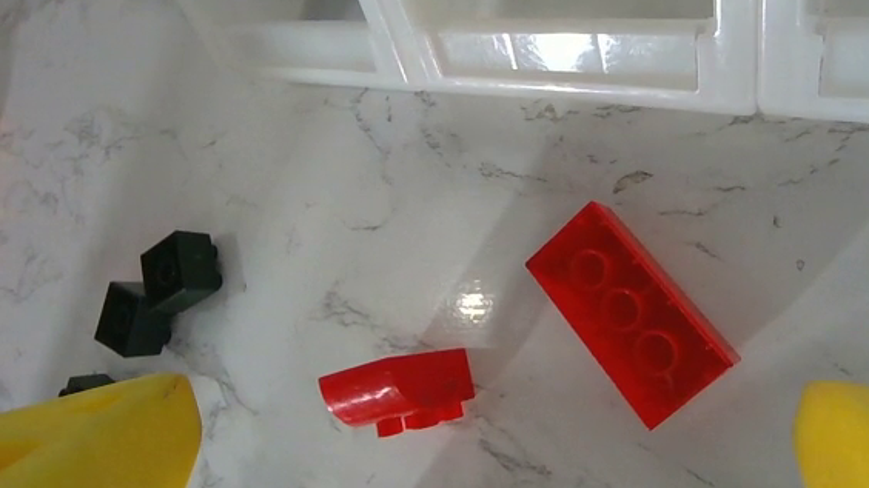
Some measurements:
In Hebrew reading order, which of the smaller red lego at [419, 390] or the translucent red lego at [638, 324] would be read last?
1: the smaller red lego
2: the translucent red lego
1
If a caption for this image read 'the translucent red lego at [638, 324] is on the right, the smaller red lego at [419, 390] is on the left', would the caption contain an error?
1: no
2: yes
1
